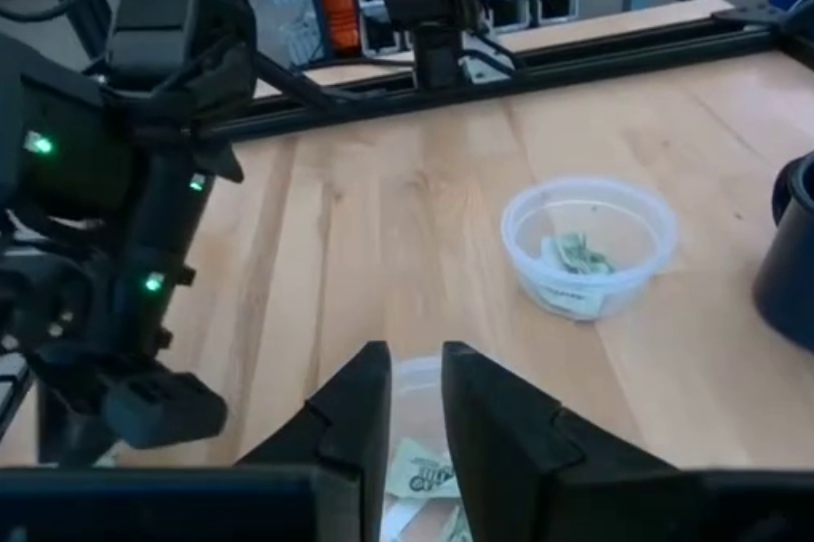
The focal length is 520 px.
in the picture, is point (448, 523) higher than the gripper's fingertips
no
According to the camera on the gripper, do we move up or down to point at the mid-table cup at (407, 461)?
down
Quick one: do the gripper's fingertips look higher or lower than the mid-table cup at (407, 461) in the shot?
higher
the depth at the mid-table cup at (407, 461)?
0.291 meters
